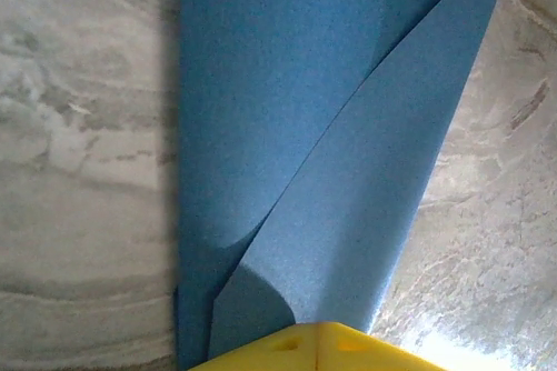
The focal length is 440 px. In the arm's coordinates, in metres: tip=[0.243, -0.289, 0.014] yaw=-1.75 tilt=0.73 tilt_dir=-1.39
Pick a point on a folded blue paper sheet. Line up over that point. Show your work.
Folded blue paper sheet: pixel (280, 140)
Where the gripper would land: (308, 345)
Error right in the picture ≈ -0.008 m
Error up in the picture ≈ 0.045 m
Picture right, in the arm's axes = (cos(yaw), sin(yaw)) = (cos(-1.75), sin(-1.75)) = (-0.178, -0.984)
Picture up, in the arm's axes = (-sin(yaw), cos(yaw)) = (0.984, -0.178)
Move = error right × picture right + error up × picture up = -0.008 × (-0.178, -0.984) + 0.045 × (0.984, -0.178) = (0.046, 0.000) m
New position = tip + move = (0.243, -0.289) + (0.046, 0.000) = (0.289, -0.289) m
Distance to move = √(0.046² + 0.000²) = 0.046 m
Lined up already (within 0.02 m)? 0.046 ≥ 0.02, so no
